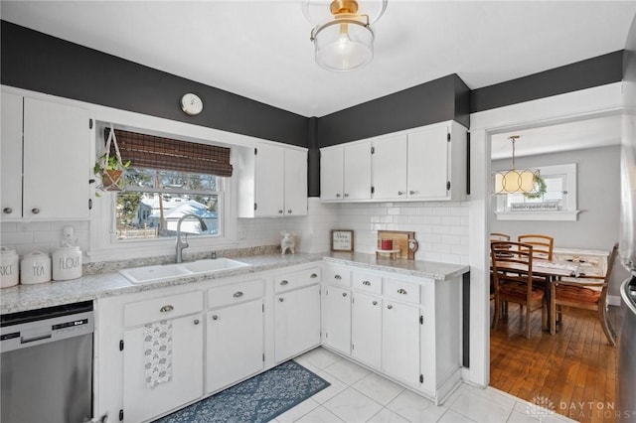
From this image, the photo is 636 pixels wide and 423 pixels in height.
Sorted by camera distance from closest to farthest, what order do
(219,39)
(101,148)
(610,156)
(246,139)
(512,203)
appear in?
(219,39) → (101,148) → (246,139) → (610,156) → (512,203)

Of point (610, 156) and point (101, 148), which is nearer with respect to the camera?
point (101, 148)

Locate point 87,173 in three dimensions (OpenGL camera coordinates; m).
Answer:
(-1.54, 0.26, -2.02)

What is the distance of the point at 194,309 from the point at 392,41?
7.49ft

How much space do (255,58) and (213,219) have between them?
1598 millimetres

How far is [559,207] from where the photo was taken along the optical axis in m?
5.22

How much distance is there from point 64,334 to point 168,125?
1.59 metres

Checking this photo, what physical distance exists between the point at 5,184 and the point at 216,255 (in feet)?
5.11

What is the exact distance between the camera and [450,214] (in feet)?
8.92

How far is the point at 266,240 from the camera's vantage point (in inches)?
134

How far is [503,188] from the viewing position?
4277mm

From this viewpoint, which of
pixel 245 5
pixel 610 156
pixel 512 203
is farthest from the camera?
pixel 512 203

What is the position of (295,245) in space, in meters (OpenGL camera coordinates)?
(-0.26, -0.40, -3.54)

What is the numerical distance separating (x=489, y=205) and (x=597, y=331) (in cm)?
258

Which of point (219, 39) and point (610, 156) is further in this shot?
point (610, 156)

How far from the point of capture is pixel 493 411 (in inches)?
85.0

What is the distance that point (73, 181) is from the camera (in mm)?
1955

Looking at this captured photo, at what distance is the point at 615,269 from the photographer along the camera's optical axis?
4.58m

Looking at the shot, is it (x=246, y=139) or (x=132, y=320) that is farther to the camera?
(x=246, y=139)

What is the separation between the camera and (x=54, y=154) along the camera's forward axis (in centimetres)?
189

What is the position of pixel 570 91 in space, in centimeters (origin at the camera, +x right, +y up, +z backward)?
(184, 87, -220)

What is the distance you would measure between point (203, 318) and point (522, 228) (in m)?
5.83

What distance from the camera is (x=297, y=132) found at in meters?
3.47
